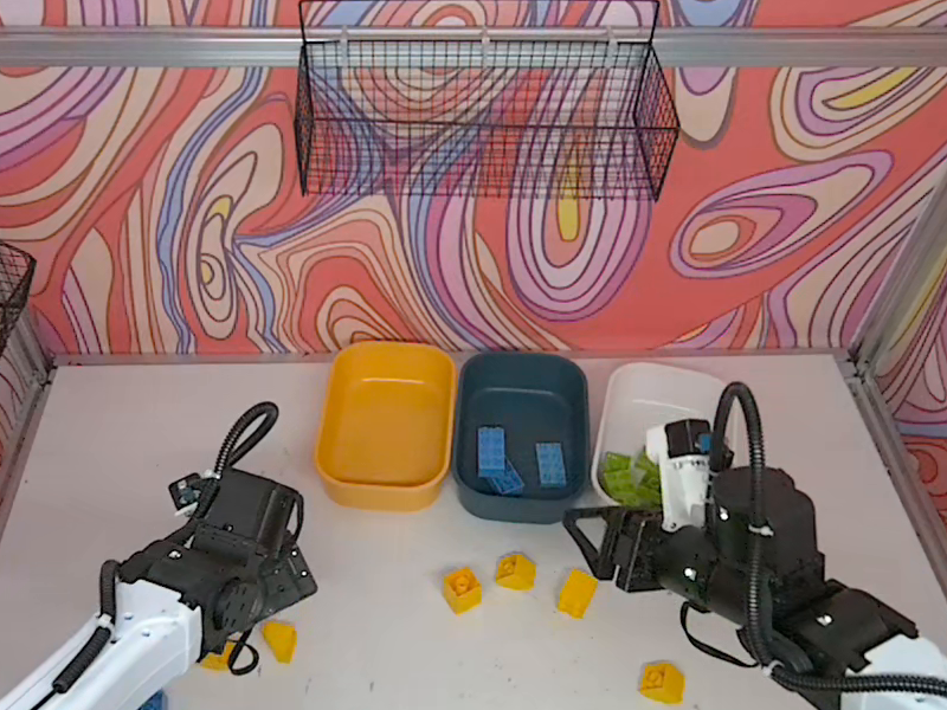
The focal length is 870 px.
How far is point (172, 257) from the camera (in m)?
1.168
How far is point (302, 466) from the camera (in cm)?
107.9
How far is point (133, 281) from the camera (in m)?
1.188
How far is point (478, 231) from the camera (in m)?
1.148
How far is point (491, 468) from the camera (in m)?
1.072
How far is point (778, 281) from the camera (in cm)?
120.3
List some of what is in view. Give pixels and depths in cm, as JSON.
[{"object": "yellow plastic bin", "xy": [384, 444], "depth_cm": 112.9}]
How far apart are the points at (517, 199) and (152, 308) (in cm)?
52.8
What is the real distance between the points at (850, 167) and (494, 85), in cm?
45.7
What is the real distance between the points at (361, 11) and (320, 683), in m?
0.722
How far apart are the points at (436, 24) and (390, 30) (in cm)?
5.1
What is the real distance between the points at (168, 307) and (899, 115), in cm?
95.7
